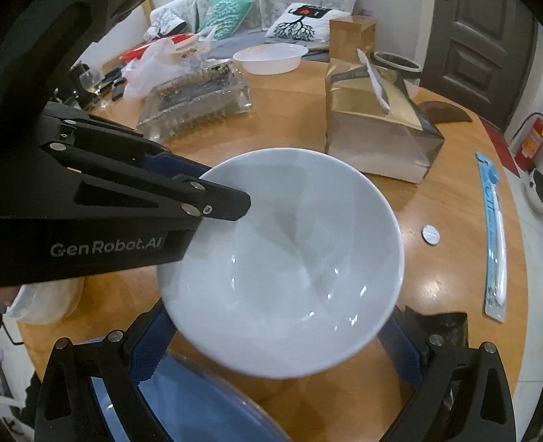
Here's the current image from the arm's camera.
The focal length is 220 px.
The point at [373, 248] and the point at [455, 186] differ in depth, and the closer of them is the point at [373, 248].
The blue plate near [211, 409] and the white ceramic bowl near [284, 264] differ in depth, and the closer of them is the blue plate.
The point at [344, 357] and the point at [259, 303] differ in depth, and the closer of them is the point at [344, 357].
The actual distance between the blue plate near [211, 409] and the white ceramic bowl near [284, 264] is close to 0.104m.
From the lens, the point at [254, 322] is about 0.115m away.
The camera's distance to the point at [217, 181] comes out to 0.129m.
The point at [324, 171] is at a depth of 0.129m.
